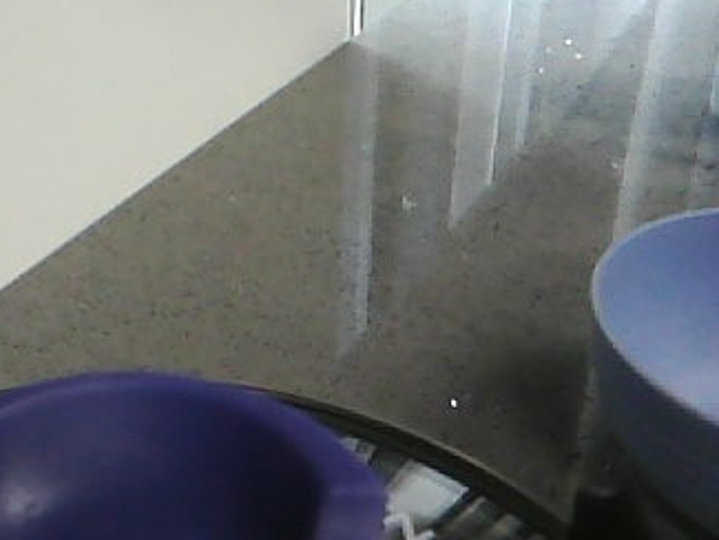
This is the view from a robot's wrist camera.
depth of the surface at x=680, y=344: 41.8 centimeters
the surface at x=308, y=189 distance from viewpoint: 55.6 centimeters
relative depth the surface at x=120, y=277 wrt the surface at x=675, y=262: 7.0 centimeters
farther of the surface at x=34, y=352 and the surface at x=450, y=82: the surface at x=450, y=82
